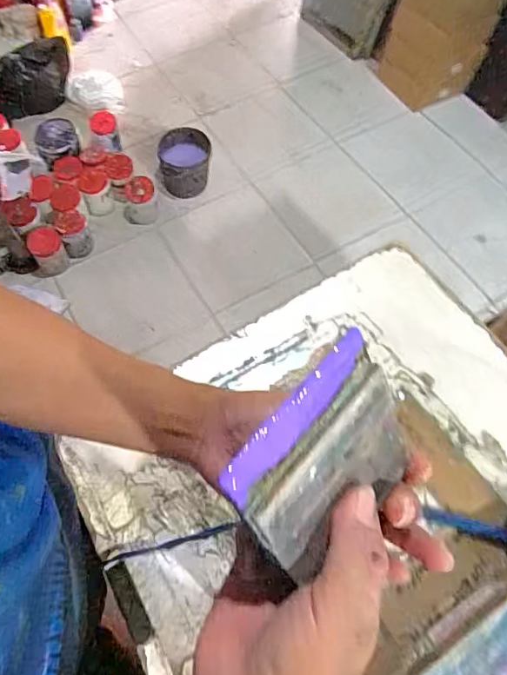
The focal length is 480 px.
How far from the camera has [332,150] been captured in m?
1.952

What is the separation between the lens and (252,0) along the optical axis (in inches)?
90.26

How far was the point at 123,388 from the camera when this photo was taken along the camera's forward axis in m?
0.352

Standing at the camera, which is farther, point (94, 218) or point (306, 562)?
point (94, 218)

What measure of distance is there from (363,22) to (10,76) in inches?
61.76

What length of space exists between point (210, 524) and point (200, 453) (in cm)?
31.4

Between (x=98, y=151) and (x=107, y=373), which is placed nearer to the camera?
(x=107, y=373)

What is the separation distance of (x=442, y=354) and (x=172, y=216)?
1215mm

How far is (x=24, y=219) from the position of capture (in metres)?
1.482

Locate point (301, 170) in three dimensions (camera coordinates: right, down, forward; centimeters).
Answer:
(17.9, -67.6, 188.2)

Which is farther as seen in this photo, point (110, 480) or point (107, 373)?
point (110, 480)

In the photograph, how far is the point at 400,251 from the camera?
0.789 m

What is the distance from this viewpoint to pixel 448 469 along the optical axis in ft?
2.222

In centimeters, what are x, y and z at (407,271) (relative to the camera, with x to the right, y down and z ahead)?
(23.1, -11.1, 78.0)

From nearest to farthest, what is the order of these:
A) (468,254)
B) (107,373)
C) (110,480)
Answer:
(107,373) < (110,480) < (468,254)

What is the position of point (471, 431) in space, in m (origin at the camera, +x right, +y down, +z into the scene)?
(0.275, 0.111, 0.701)

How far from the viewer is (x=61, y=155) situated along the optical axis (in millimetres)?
1607

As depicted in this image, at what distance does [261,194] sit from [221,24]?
1.045m

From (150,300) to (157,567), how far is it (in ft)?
3.706

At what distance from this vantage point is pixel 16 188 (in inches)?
61.05

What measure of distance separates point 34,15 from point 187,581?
2303mm

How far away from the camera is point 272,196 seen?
6.051ft

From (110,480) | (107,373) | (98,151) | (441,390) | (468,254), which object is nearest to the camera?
(107,373)
